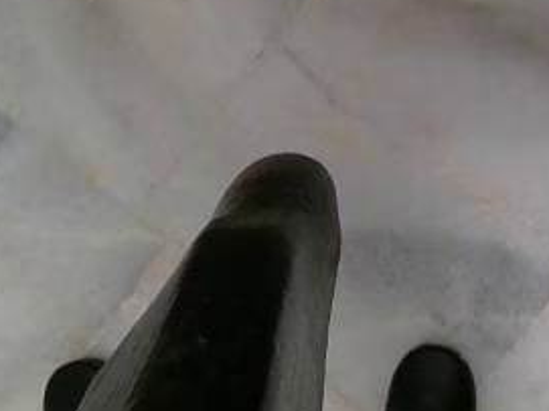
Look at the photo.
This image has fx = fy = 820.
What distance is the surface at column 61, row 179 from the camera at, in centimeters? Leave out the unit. 75.9
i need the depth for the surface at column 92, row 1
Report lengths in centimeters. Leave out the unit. 76.5
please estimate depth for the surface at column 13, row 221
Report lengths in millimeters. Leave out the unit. 769
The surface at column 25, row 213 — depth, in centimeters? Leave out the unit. 76.6
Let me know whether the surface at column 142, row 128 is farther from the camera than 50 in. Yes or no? No
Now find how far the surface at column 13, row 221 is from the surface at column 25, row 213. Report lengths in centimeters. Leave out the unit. 1.3
